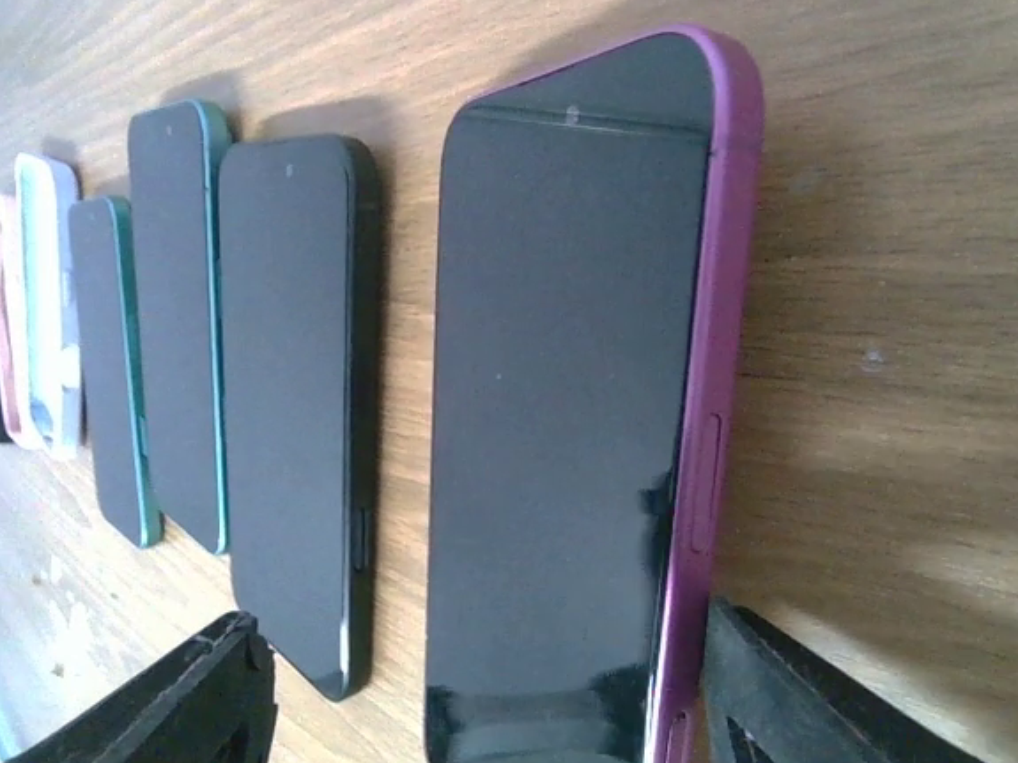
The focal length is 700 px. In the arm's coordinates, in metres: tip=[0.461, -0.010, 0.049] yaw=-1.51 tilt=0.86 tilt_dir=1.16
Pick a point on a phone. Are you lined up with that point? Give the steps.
Phone: pixel (597, 208)
Where the gripper would land if it went straight down: (568, 612)
Gap right in the picture ≈ 0.007 m
Gap up in the picture ≈ 0.060 m
Picture right, in the arm's axes = (cos(yaw), sin(yaw)) = (cos(-1.51), sin(-1.51)) = (0.061, -0.998)
Picture up, in the arm's axes = (-sin(yaw), cos(yaw)) = (0.998, 0.061)
Move = gap right × picture right + gap up × picture up = 0.007 × (0.061, -0.998) + 0.060 × (0.998, 0.061) = (0.060, -0.003) m
Target = tip + move = (0.461, -0.010) + (0.060, -0.003) = (0.521, -0.013) m
Distance to move = √(0.060² + (-0.003)²) = 0.060 m
Lined up (within 0.02 m)? 0.060 ≥ 0.02, so no
